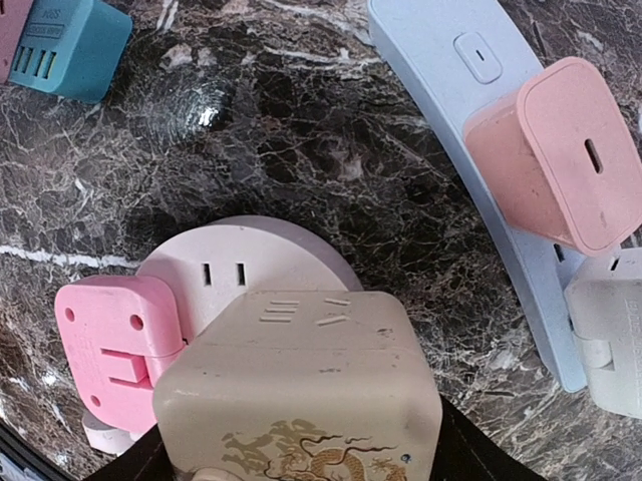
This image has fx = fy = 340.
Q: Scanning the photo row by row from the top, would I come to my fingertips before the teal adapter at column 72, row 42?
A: No.
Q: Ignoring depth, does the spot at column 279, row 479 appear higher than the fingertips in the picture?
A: No.
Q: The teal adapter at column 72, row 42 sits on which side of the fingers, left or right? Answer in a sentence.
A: Horizontally, the teal adapter at column 72, row 42 is offset from the gripper to the left.
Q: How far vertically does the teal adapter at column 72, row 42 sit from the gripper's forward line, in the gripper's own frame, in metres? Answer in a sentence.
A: Aligning the fingers with the teal adapter at column 72, row 42, as seen in the wrist camera, takes a vertical move of 0.119 m up.
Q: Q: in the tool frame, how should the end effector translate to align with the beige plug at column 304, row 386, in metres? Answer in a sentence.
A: Before approaching the beige plug at column 304, row 386, the arm must first move 0.002 m left and 0.042 m up.
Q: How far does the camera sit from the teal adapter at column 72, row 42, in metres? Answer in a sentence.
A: The teal adapter at column 72, row 42 appears at a camera distance of 0.105 m.
